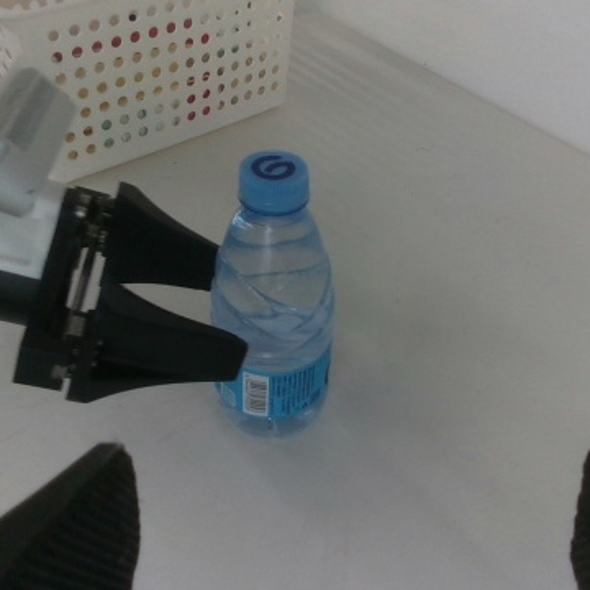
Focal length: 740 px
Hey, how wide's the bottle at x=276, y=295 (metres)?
Approximately 0.059 metres.
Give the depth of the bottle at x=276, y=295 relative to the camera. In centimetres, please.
The bottle at x=276, y=295 sits about 34.7 centimetres away.
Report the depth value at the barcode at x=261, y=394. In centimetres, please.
38.5 centimetres.
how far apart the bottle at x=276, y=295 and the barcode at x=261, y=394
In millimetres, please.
roughly 64 millimetres
